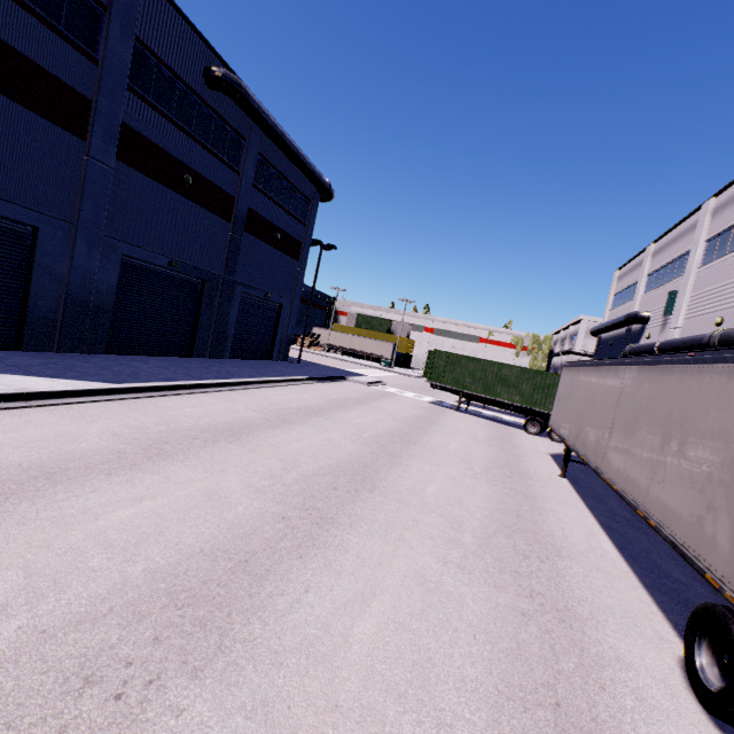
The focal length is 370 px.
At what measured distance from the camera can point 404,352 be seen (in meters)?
65.2

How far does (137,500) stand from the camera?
566cm

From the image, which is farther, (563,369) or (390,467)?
(563,369)

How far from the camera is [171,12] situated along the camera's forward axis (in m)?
15.4

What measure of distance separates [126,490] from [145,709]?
3.80 m

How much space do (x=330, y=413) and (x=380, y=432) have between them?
2.53 m

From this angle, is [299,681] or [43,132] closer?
[299,681]

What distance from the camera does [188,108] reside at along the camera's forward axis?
17.2 meters

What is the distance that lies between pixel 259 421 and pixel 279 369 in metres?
12.1

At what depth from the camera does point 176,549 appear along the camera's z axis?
472cm

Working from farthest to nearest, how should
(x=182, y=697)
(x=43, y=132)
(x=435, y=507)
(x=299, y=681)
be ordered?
(x=43, y=132), (x=435, y=507), (x=299, y=681), (x=182, y=697)

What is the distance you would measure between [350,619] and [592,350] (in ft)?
243

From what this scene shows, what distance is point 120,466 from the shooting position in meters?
6.66

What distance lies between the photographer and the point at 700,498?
4781mm

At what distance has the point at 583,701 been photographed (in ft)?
12.3

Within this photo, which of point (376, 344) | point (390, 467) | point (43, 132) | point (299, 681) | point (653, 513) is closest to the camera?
point (299, 681)

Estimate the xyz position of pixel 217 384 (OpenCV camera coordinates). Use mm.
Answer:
(-6085, 723, 14922)

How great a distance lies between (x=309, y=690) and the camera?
325 cm

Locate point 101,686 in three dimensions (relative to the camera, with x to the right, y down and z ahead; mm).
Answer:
(-2117, 2546, 2926)

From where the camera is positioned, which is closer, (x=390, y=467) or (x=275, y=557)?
(x=275, y=557)

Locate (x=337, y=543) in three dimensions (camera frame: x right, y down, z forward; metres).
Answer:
(-0.45, 2.72, 5.67)

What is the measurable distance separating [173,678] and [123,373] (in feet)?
40.3

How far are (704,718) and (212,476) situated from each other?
7412 mm
